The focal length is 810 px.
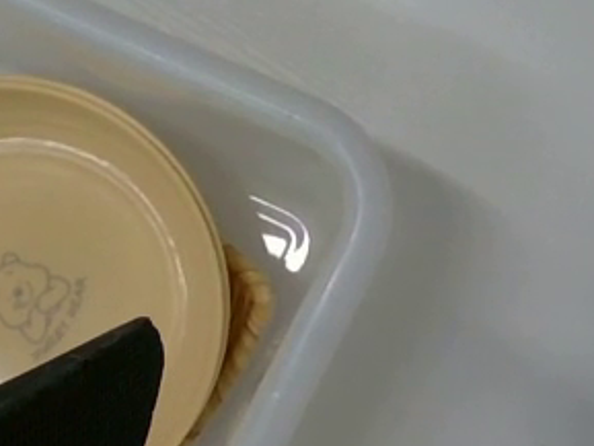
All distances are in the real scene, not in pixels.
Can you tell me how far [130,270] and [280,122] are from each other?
124 mm

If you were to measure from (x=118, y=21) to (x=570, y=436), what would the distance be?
0.29m

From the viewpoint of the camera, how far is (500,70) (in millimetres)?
420

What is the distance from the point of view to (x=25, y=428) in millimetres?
107

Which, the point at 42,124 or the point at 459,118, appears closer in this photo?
the point at 42,124

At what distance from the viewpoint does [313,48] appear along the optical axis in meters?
0.43

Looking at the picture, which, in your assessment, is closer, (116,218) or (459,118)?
(116,218)

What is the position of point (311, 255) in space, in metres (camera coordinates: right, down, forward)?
(0.008, 0.017, 0.413)

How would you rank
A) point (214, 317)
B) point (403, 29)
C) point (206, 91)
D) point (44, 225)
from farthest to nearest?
point (403, 29)
point (44, 225)
point (214, 317)
point (206, 91)

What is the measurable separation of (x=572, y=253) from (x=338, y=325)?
174 mm

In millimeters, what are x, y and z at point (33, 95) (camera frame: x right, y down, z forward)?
(-114, -56, 377)

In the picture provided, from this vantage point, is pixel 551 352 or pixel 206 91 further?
pixel 551 352

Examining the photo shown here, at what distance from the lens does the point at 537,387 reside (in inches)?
15.98

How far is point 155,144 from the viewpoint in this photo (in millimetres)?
363

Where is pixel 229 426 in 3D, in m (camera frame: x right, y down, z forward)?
(-0.031, 0.096, 0.390)

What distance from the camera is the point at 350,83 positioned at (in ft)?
1.41

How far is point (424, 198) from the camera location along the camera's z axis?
42.0 cm

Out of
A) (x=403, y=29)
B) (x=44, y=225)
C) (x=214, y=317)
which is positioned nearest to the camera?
(x=214, y=317)

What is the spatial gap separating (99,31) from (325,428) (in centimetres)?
22.3

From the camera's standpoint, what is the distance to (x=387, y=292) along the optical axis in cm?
42.0

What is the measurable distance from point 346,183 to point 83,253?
0.15m

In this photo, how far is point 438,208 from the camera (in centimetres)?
41.9

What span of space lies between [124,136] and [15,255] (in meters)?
0.08
